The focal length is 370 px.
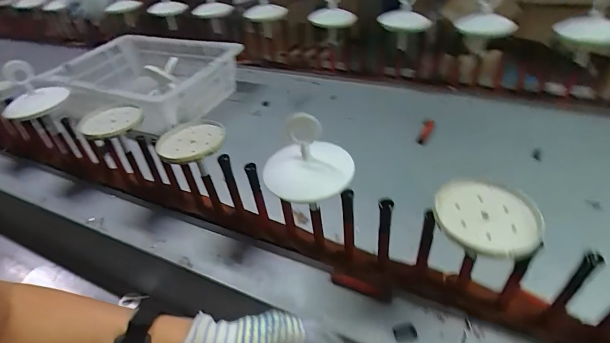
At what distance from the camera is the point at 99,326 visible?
362mm

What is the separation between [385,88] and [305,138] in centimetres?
64.7

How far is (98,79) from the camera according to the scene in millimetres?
1192

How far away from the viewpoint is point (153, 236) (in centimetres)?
68.8

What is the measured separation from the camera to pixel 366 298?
0.550 m

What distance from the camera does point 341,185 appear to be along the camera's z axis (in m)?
0.473

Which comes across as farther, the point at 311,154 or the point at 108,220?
the point at 108,220

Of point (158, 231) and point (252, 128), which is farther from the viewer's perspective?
point (252, 128)

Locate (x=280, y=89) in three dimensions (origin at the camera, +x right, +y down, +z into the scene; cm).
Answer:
(-7.7, -25.8, 115.4)

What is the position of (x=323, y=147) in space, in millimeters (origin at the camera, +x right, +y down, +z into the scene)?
(25, -34, 508)

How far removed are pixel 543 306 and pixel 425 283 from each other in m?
0.146

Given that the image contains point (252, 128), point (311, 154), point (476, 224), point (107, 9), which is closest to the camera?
point (476, 224)

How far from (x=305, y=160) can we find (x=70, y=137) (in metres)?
0.579

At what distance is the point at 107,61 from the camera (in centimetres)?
113.6

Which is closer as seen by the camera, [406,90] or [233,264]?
[233,264]

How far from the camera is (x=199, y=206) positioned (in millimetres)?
704

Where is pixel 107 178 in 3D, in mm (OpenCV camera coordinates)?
(-427, 15, 795)

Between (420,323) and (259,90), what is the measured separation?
83.3cm

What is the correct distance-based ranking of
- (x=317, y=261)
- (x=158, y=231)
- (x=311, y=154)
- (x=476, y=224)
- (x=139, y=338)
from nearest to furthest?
(x=139, y=338), (x=476, y=224), (x=311, y=154), (x=317, y=261), (x=158, y=231)

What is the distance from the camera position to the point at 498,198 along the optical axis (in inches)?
16.99

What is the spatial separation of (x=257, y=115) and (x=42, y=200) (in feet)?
1.811

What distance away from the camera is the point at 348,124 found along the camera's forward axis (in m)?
1.134

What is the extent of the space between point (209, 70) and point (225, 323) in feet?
2.612
